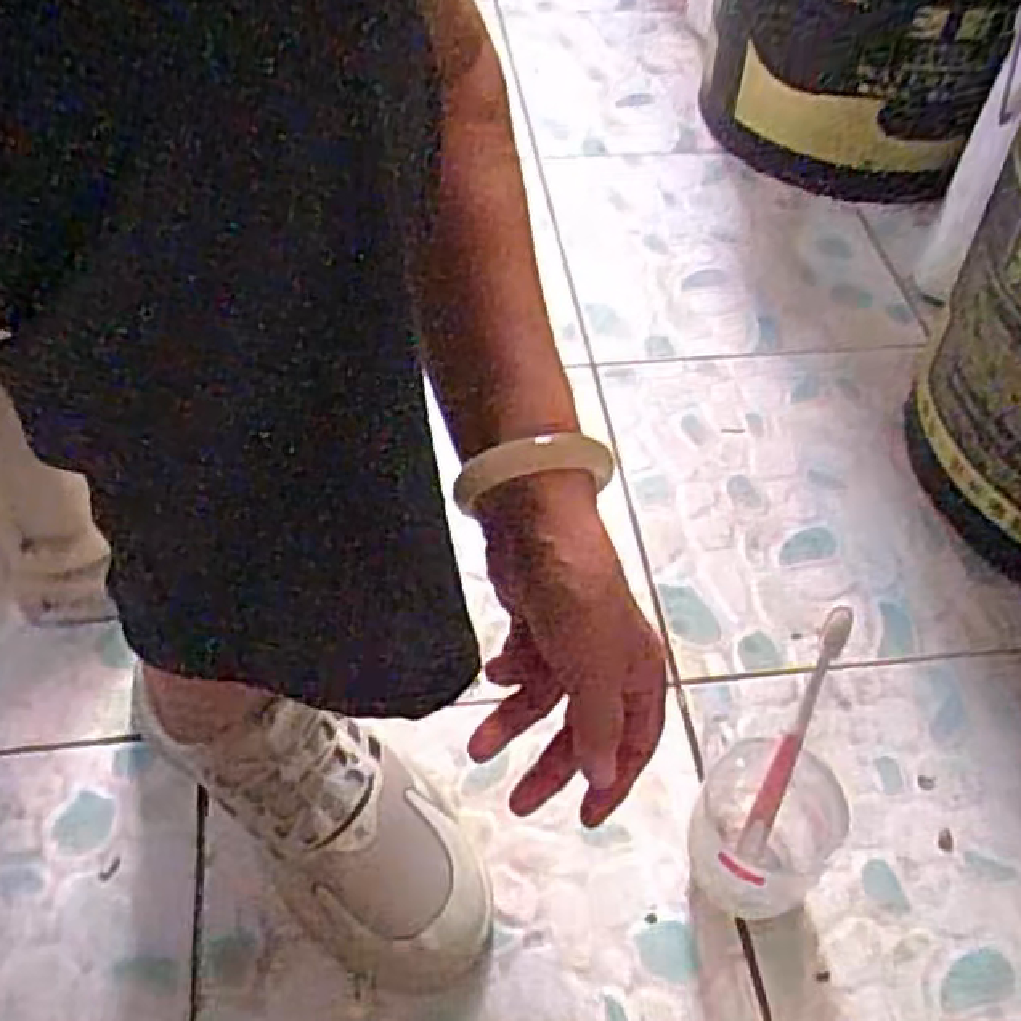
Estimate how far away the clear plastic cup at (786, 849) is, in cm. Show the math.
Endpoints: (766, 737), (766, 920)
Physical span ≈ 10.0 cm
Span in the image = 920 − 737 = 183 px
Focal length ≈ 1060 px
Distance from the camera = focal length × physical span ÷ span in the image = 1060 × 10.0 ÷ 183 = 57.9 cm
